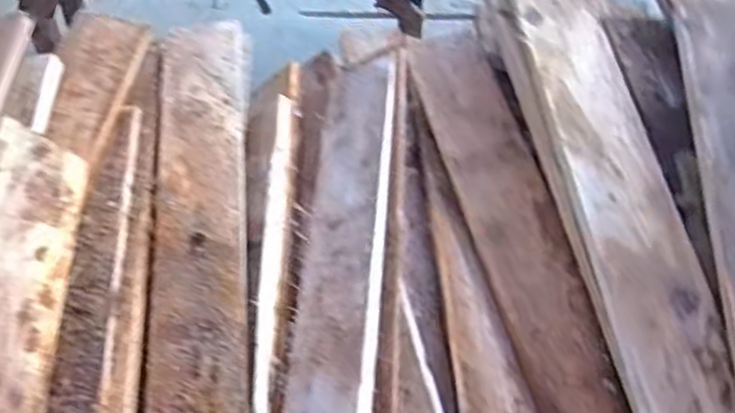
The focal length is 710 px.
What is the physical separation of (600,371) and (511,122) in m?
0.24

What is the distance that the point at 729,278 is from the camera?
49.6 cm

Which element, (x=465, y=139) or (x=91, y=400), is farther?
(x=465, y=139)

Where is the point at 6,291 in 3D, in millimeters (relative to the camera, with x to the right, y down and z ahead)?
(-253, 60, 476)

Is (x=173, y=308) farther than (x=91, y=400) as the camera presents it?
Yes

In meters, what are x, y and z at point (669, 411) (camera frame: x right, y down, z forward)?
(0.188, 0.130, 0.454)

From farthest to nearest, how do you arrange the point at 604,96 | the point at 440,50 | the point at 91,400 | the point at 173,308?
the point at 440,50 → the point at 604,96 → the point at 173,308 → the point at 91,400

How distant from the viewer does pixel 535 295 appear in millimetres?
552

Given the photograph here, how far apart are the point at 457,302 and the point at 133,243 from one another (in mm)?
263

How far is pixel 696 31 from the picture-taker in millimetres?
605

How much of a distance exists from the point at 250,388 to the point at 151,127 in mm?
267

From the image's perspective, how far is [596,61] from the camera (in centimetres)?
63.1

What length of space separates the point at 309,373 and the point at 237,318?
0.07 m

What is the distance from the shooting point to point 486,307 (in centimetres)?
55.5

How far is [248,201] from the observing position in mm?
610

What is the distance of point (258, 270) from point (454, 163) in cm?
20.0

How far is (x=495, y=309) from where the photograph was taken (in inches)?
21.77

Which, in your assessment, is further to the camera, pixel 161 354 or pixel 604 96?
pixel 604 96

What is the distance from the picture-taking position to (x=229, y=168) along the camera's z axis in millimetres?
610

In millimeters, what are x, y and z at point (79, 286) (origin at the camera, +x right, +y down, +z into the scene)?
(-225, 63, 534)

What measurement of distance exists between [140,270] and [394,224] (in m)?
0.21

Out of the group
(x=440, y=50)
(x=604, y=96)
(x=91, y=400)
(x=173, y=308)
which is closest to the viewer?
(x=91, y=400)

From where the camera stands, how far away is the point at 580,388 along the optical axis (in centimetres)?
50.2
